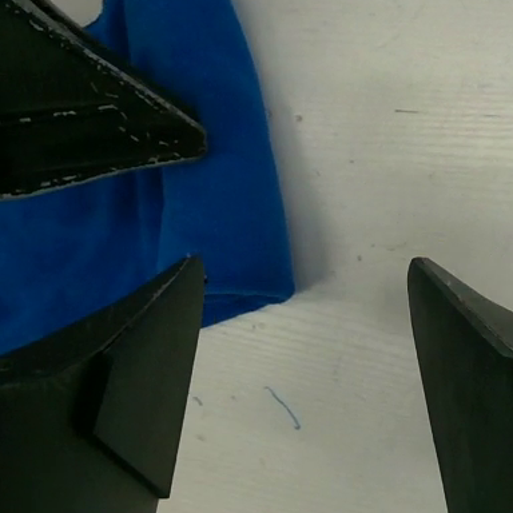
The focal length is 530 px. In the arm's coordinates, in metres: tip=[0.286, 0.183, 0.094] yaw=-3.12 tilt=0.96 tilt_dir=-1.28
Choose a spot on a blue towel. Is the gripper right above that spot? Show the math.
Blue towel: at (39, 262)
Spot straight below the gripper: (376, 254)
Error right in the picture: about -0.169 m
Error up in the picture: about -0.006 m
Picture right, in the arm's axes = (cos(yaw), sin(yaw)) = (cos(-3.12), sin(-3.12)) = (-1.000, -0.022)
Picture up, in the arm's axes = (-sin(yaw), cos(yaw)) = (0.022, -1.000)
Move = error right * picture right + error up * picture up = -0.169 * (-1.000, -0.022) + (-0.006) * (0.022, -1.000) = (0.169, 0.010) m
Target = tip + move = (0.286, 0.183) + (0.169, 0.010) = (0.455, 0.193) m
Distance to move = sqrt(0.169^2 + 0.010^2) = 0.169 m
Lined up (within 0.02 m)? 0.169 >= 0.02, so no
